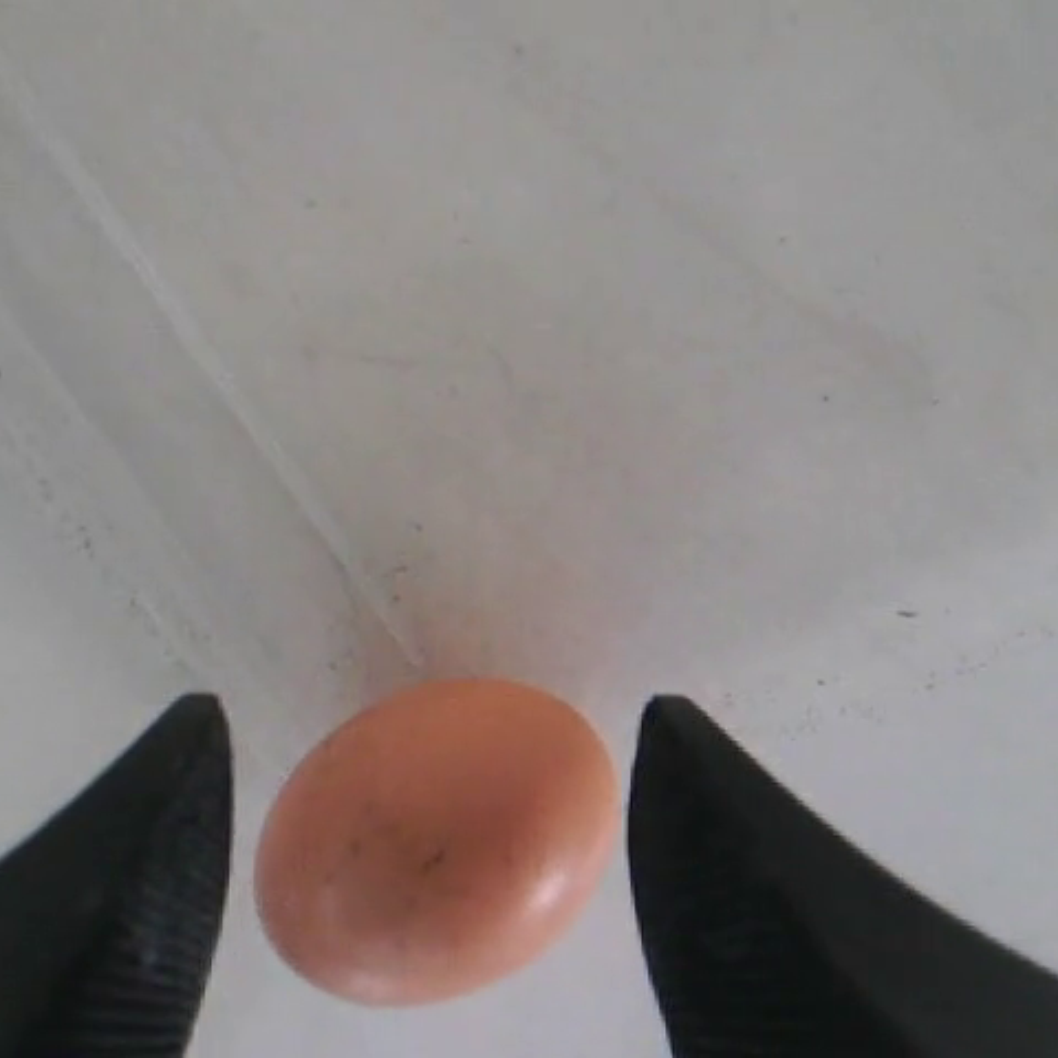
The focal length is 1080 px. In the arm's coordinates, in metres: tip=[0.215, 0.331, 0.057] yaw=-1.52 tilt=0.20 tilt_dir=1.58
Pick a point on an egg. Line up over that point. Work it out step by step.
Egg: at (439, 838)
Spot straight below the gripper: (502, 580)
Offset right in the image ≈ -0.002 m
Offset up in the image ≈ -0.020 m
Image right, in the arm's axes = (cos(yaw), sin(yaw)) = (cos(-1.52), sin(-1.52)) = (0.051, -0.999)
Image up, in the arm's axes = (-sin(yaw), cos(yaw)) = (0.999, 0.051)
Move = offset right * image right + offset up * image up = -0.002 * (0.051, -0.999) + (-0.020) * (0.999, 0.051) = (-0.020, 0.001) m
Goal = tip + move = (0.215, 0.331) + (-0.020, 0.001) = (0.195, 0.332) m
Length of the move = sqrt((-0.020)^2 + 0.001^2) = 0.02002 m
Lined up before the move (within 0.02 m)? 0.02002 >= 0.02, so no
